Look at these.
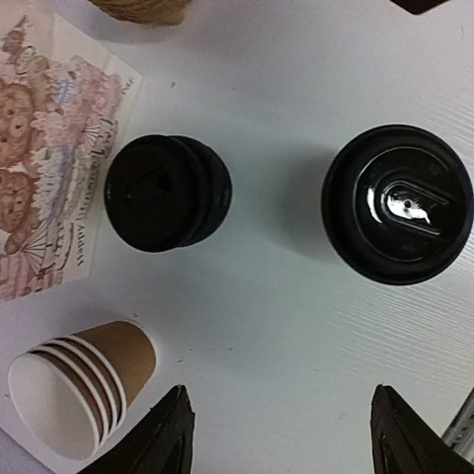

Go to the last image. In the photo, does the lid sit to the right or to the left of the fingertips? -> Right
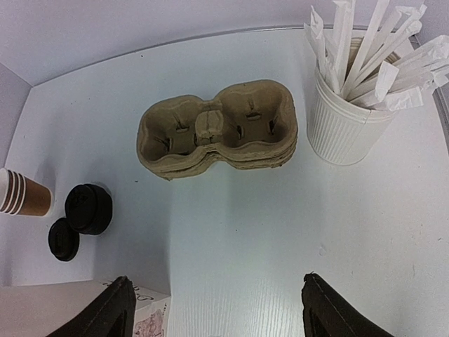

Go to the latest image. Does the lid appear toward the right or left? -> Left
